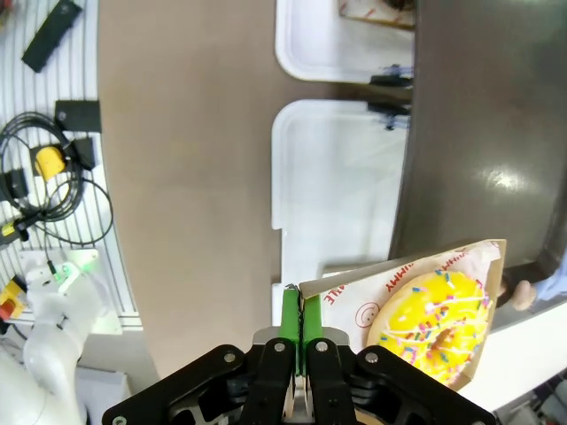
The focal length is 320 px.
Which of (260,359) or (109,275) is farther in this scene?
(109,275)

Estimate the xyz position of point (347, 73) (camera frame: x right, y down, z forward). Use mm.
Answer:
(83, -193, 387)

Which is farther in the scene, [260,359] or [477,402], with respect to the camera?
[477,402]

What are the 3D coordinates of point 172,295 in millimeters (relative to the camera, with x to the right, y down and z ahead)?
(-188, 127, 508)

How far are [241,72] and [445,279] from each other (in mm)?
354

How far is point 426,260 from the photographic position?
0.547 ft

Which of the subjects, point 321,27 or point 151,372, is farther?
point 151,372

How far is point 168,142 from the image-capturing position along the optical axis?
0.412 meters

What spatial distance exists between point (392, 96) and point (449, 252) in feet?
1.090

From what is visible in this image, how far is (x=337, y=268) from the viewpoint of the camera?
0.526 m

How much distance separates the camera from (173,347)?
55.4cm

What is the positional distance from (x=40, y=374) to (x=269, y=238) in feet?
1.535

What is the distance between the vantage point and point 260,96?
0.407 metres

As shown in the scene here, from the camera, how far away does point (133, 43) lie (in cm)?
34.9

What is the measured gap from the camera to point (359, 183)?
474 millimetres

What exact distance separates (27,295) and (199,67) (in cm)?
67.7

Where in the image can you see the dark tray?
[483, 133]

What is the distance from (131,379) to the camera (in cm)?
175.0
